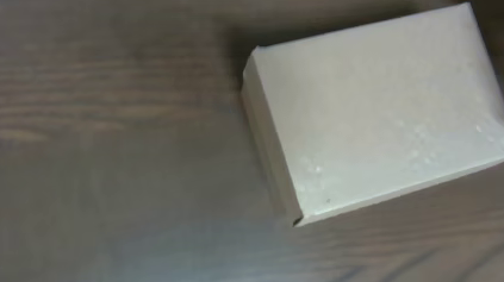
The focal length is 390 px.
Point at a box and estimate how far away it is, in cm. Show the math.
Location: (375, 108)
Endpoints: (352, 28), (403, 194)
Apparent size = √((403 − 352)² + (194 − 28)²) = 174 px
True size ≈ 13.8 cm
Depth = focal length × true size / apparent size = 390 × 13.8 / 174 = 30.9 cm
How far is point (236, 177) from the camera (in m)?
0.387
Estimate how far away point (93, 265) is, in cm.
36.3
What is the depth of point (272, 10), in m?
0.408
